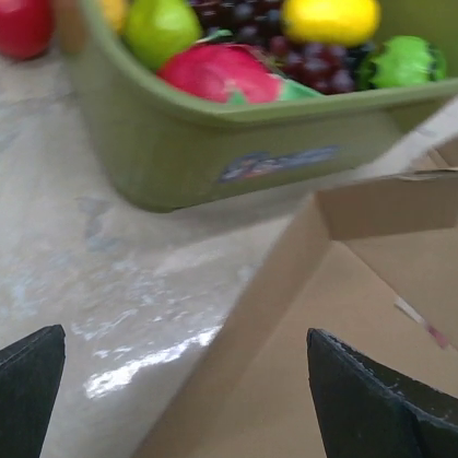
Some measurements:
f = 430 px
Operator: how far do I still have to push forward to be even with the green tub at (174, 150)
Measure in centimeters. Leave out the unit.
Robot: 18.3
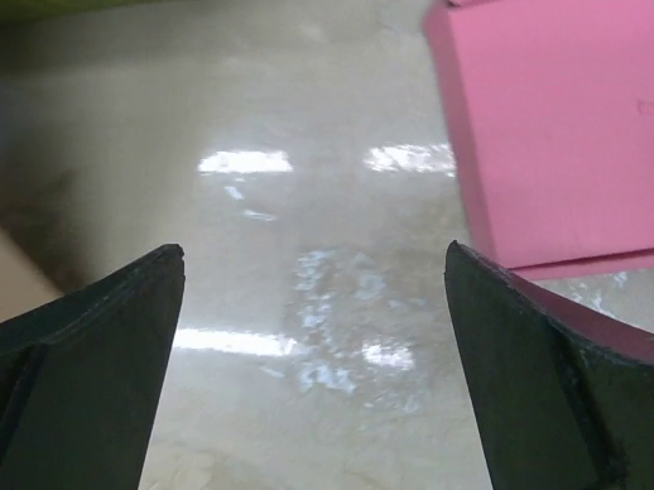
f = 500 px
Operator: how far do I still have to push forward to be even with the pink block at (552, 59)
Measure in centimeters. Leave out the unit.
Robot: 9.5
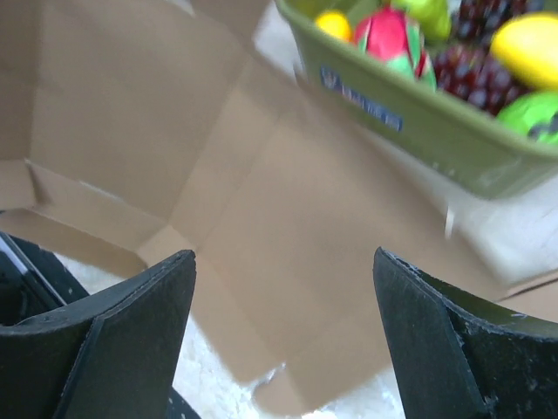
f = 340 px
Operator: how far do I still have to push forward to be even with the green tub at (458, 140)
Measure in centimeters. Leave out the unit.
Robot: 20.4
